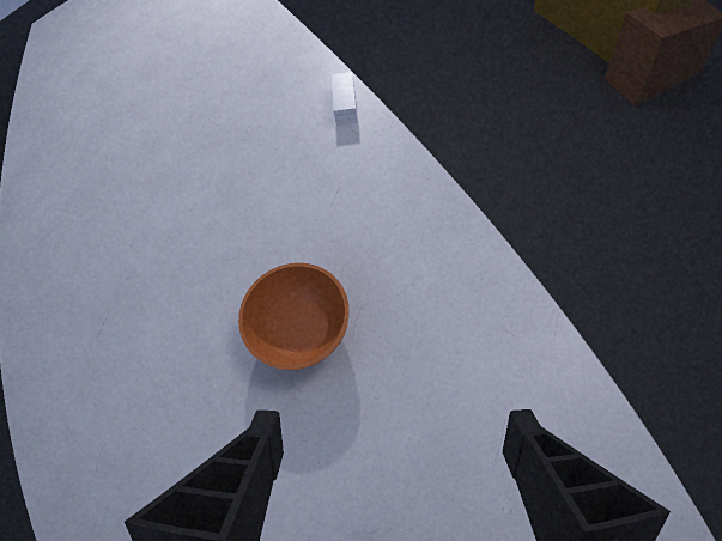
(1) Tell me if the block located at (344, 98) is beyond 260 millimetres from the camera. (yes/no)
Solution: yes
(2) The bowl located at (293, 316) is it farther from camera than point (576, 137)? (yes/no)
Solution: no
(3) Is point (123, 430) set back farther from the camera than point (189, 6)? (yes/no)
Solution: no
